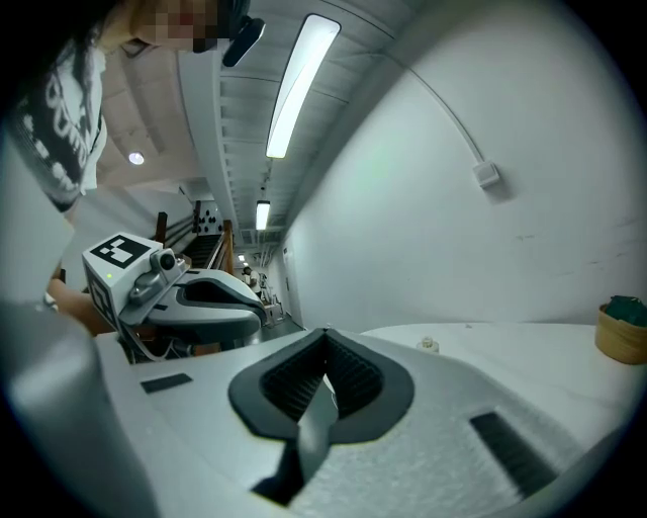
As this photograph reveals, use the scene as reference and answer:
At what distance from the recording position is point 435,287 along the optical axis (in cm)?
67.1

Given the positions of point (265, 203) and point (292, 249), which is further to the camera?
point (292, 249)

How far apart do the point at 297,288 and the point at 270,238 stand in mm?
2214

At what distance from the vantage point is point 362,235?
3.851 feet

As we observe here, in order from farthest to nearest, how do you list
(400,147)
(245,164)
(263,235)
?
(263,235) → (245,164) → (400,147)

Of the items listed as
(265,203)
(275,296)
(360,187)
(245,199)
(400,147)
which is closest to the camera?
(400,147)

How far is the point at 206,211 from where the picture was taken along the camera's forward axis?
188.52 inches

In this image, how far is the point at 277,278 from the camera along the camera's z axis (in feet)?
16.107

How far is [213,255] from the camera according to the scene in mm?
1566

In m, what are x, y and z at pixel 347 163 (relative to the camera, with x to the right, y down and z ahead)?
(0.195, -0.833, 1.256)

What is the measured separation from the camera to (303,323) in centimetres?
289.0

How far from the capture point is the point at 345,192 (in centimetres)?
133.1

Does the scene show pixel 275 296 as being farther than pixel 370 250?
Yes

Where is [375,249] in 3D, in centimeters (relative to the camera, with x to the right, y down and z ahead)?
(35.4, -3.9, 105.2)

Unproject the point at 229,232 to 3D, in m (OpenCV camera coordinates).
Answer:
(-1.880, -0.444, 2.677)

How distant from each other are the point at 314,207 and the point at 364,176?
100.7 cm

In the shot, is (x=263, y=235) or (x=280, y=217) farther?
(x=263, y=235)

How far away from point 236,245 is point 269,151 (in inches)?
156.61

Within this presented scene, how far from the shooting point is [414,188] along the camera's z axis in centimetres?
72.6

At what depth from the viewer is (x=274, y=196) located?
272.6 cm

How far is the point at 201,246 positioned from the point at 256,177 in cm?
306.7

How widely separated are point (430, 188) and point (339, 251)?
39.18 inches

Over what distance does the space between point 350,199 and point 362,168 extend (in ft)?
0.930
